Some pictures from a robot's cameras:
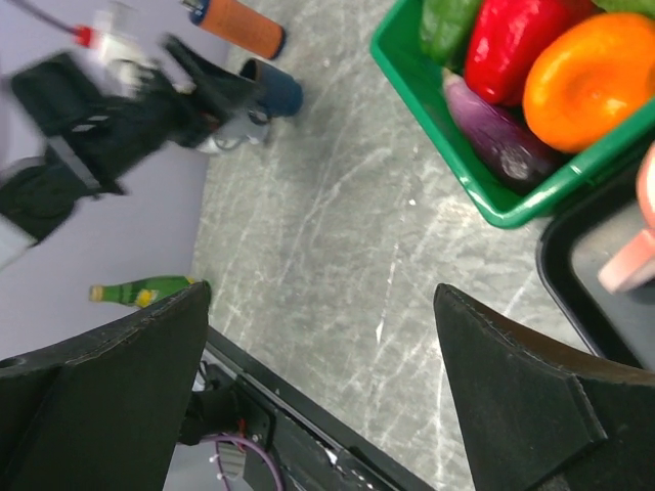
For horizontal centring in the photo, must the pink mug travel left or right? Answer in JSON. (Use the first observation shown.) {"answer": "left"}
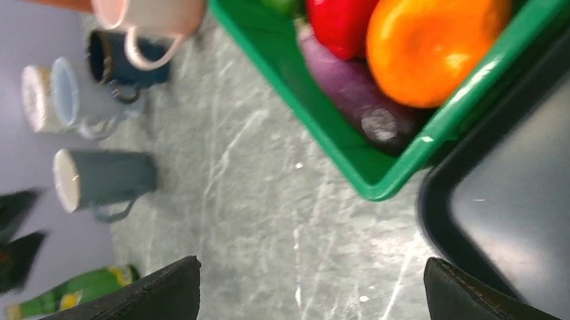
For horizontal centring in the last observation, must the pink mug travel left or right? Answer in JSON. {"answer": "right"}
